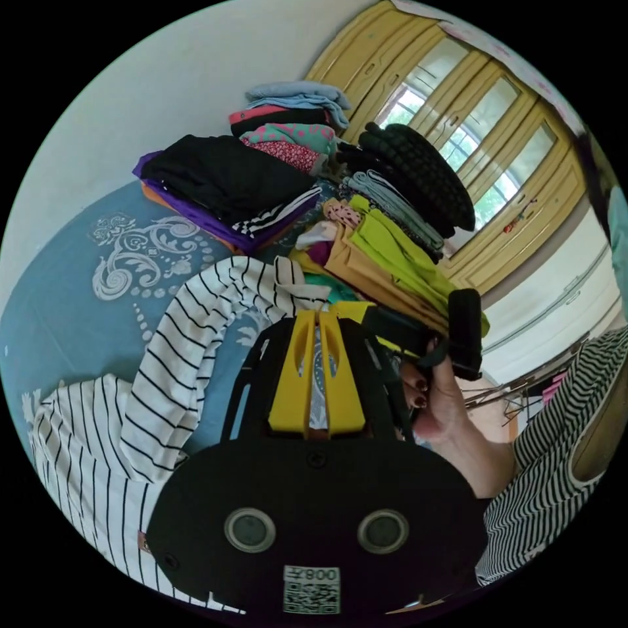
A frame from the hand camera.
1. Looking at this photo, what's the depth of the surface at [255, 159]? Tell me briefly.
Approximately 17.4 inches.
2. Looking at this photo, what's the depth of the surface at [336, 208]? Tell me briefly.
Approximately 14.7 inches.
3. Looking at this photo, what's the depth of the surface at [197, 426]? Tell me briefly.
Approximately 8.3 inches.
4. Looking at this photo, what's the depth of the surface at [211, 358]? Tell me briefly.
Approximately 10.5 inches.
